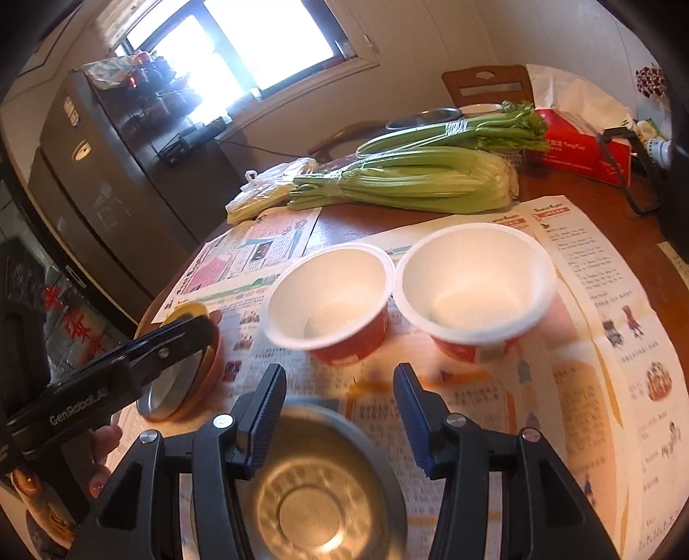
point-to-point distance the spot at pixel (510,185)–the plain steel bowl @ (319,496):
0.33 meters
the spot at pixel (495,401) vs the spot at pixel (386,472) nearer:
the spot at pixel (386,472)
camera depth of the spot at pixel (510,185):
0.22 meters
